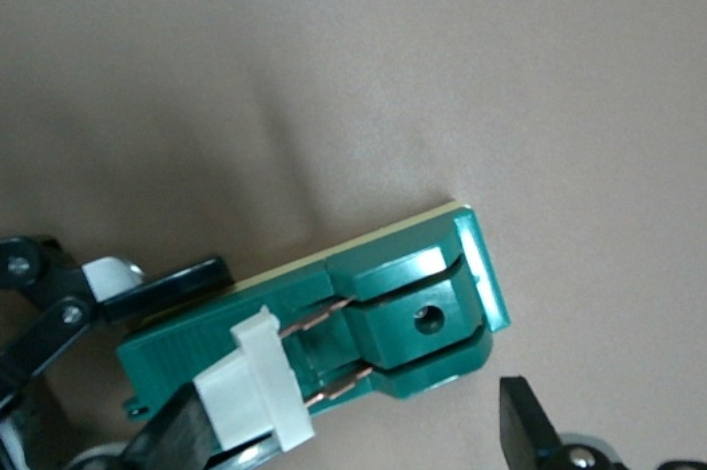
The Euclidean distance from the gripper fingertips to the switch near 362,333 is 0.027m.
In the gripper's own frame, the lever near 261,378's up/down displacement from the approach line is 0.017m up.
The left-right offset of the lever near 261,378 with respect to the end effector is 0.025m left.
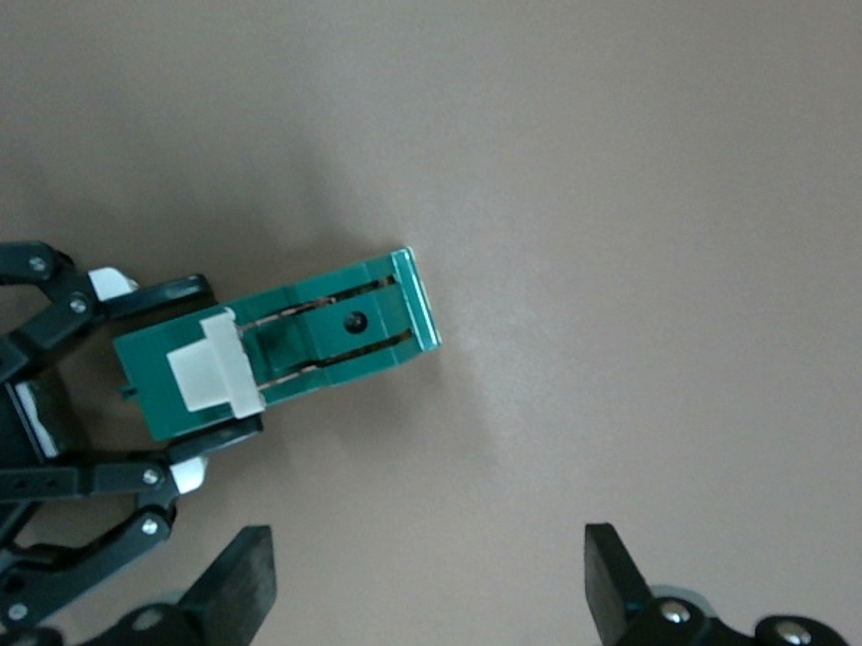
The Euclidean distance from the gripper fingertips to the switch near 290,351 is 0.097m.
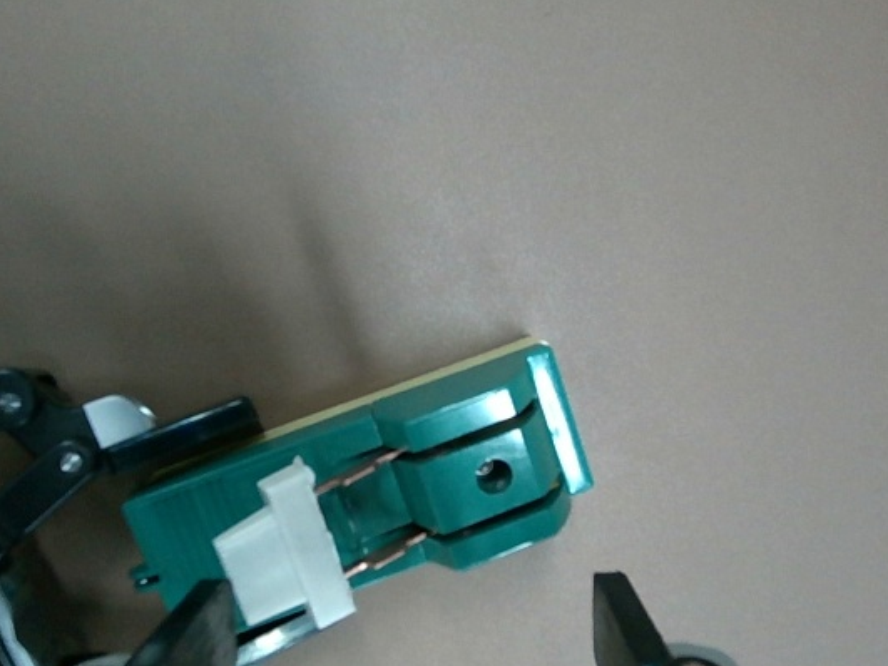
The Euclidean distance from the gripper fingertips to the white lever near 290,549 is 0.036m.
